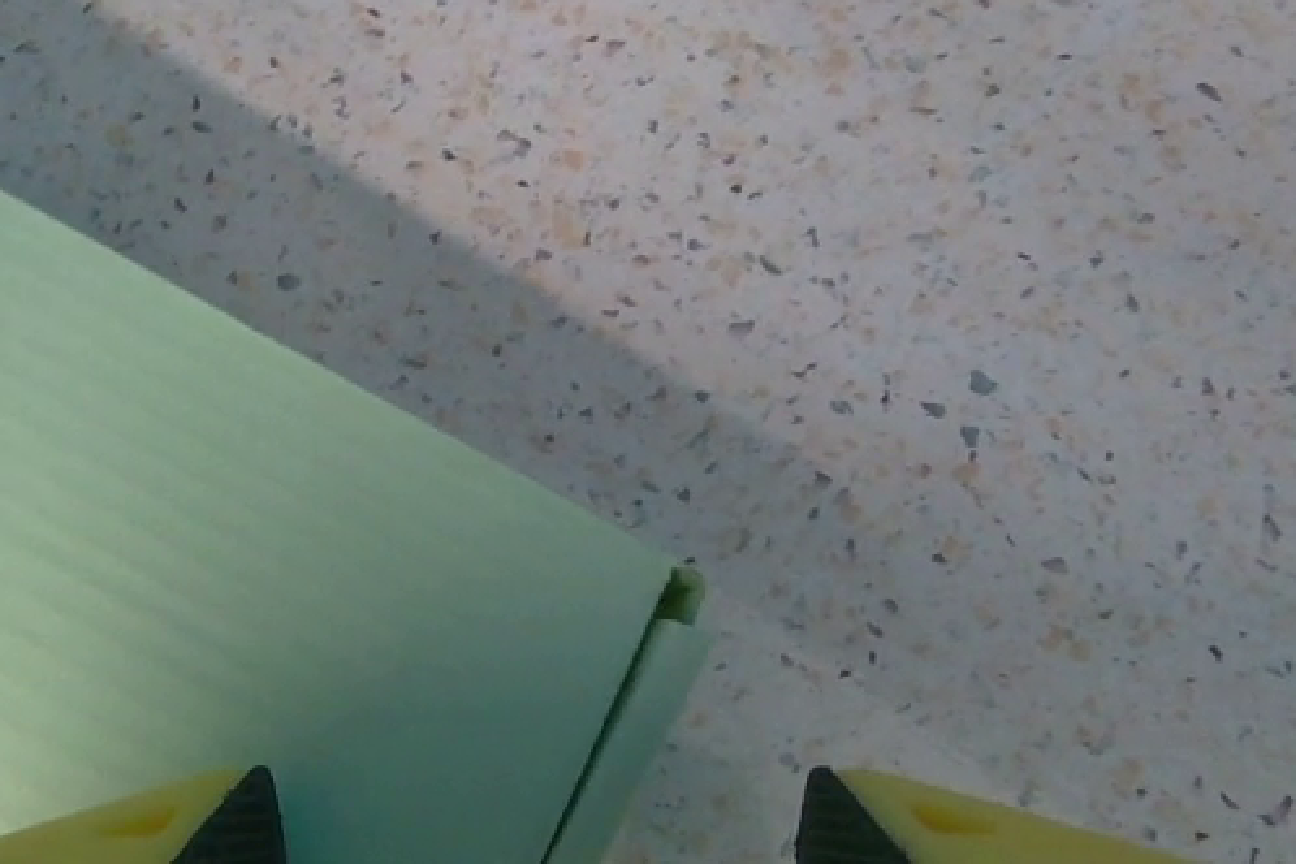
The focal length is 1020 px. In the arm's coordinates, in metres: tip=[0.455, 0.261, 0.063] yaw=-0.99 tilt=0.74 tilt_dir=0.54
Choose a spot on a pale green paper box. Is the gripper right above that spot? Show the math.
Pale green paper box: pixel (48, 547)
Where the gripper would land: (536, 815)
Gap right in the picture ≈ -0.048 m
Gap up in the picture ≈ 0.025 m
Picture right, in the arm's axes = (cos(yaw), sin(yaw)) = (cos(-0.99), sin(-0.99)) = (0.549, -0.836)
Picture up, in the arm's axes = (-sin(yaw), cos(yaw)) = (0.836, 0.549)
Move = gap right · picture right + gap up · picture up = -0.048 · (0.549, -0.836) + 0.025 · (0.836, 0.549) = (-0.005, 0.054) m
Target = tip + move = (0.455, 0.261) + (-0.005, 0.054) = (0.450, 0.315) m
Length of the move = √((-0.005)² + 0.054²) = 0.054 m
Lined up (within 0.02 m)? 0.054 ≥ 0.02, so no
